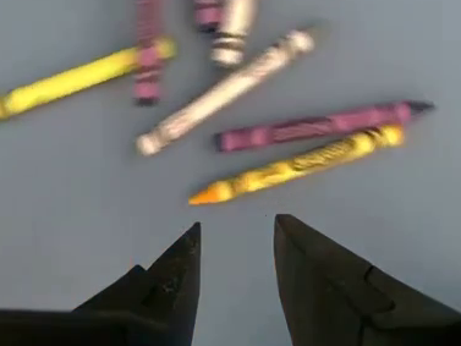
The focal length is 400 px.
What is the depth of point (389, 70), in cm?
16.5
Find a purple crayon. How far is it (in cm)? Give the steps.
Location: (252, 137)
Endpoints: (216, 143), (433, 106)
Size in the image = sqrt((433 - 216)^2 + (143 - 106)^2) = 220 px
True size ≈ 9.4 cm
Distance from the camera = focal length * true size / size in the image = 400 * 9.4 / 220 = 17.1 cm
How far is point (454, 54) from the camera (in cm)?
16.6
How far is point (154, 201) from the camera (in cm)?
16.6
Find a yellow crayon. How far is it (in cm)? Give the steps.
Location: (355, 146)
Endpoints: (189, 201), (402, 130)
Size in the image = sqrt((402 - 189)^2 + (201 - 130)^2) = 225 px
True size ≈ 9.4 cm
Distance from the camera = focal length * true size / size in the image = 400 * 9.4 / 225 = 16.7 cm
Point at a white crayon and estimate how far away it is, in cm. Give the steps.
Location: (298, 42)
Endpoints: (138, 148), (313, 32)
Size in the image = sqrt((313 - 138)^2 + (148 - 32)^2) = 210 px
True size ≈ 8.5 cm
Distance from the camera = focal length * true size / size in the image = 400 * 8.5 / 210 = 16.2 cm
